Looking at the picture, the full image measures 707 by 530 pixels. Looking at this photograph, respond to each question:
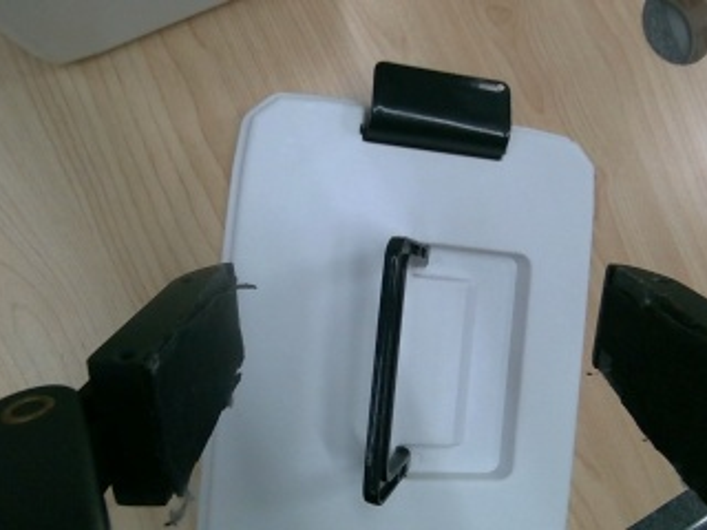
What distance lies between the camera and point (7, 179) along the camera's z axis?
22.8 centimetres

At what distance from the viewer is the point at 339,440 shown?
216mm

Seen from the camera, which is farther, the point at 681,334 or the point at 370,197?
the point at 370,197

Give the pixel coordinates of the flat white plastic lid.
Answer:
(409, 321)

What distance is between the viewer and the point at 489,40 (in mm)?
255

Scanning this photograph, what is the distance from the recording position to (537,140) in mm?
228

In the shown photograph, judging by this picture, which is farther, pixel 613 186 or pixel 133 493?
pixel 613 186

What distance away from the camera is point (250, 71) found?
0.24 metres

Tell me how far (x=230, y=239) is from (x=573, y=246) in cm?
16.4

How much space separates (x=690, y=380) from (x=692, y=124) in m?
0.27

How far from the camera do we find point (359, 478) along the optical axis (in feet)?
0.71

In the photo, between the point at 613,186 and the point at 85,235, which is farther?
the point at 613,186

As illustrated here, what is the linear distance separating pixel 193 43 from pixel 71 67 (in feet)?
0.19

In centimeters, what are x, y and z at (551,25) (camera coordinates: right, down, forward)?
(11.0, -13.3, 26.0)

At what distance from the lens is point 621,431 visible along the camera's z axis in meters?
0.26

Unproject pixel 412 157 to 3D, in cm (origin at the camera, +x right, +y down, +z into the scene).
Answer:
(2.7, -5.0, 22.1)

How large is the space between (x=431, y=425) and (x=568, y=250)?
0.352 feet

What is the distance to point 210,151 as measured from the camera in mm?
238
